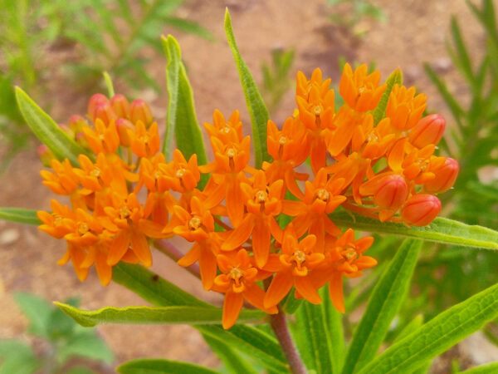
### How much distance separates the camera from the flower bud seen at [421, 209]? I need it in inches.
~4.6in

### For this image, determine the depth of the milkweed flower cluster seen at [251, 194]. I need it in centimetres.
~12.0cm

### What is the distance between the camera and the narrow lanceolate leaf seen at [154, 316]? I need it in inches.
~4.7in

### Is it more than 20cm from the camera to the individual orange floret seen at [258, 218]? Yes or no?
no

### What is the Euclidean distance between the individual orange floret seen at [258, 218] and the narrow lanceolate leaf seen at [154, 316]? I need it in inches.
~0.9in

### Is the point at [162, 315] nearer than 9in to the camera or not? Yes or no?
yes

